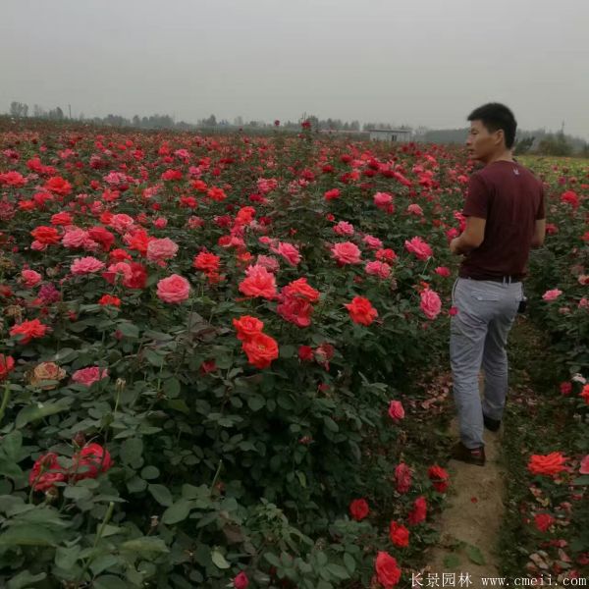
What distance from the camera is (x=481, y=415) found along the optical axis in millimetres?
2771

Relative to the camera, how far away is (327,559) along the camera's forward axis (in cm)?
140

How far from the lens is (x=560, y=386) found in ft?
12.0

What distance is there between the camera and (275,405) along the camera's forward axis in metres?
1.69

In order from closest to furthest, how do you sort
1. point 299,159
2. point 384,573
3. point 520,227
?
1. point 384,573
2. point 520,227
3. point 299,159

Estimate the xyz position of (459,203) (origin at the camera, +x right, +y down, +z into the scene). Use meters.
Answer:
(2.21, -1.21, 6.91)

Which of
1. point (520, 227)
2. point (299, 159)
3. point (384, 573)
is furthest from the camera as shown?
point (299, 159)

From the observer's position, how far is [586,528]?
6.57 feet

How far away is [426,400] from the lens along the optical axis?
11.6 feet

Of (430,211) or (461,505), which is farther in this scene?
(430,211)

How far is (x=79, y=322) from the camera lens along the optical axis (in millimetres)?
1835

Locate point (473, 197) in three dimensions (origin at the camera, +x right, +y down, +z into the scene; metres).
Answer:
(0.84, -0.45, 2.42)

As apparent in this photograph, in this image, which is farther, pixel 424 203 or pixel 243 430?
pixel 424 203

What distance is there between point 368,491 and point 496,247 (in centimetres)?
132

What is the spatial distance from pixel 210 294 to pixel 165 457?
814mm

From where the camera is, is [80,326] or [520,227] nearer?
[80,326]

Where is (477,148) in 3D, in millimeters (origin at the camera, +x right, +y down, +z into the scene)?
(900, -717, 2541)

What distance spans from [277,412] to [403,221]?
2796mm

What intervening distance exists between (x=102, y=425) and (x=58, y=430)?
8.0 inches

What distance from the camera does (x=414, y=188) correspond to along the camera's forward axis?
5074 millimetres

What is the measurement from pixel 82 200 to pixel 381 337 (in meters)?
1.92

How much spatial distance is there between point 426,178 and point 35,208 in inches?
116

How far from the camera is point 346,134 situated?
13.6m
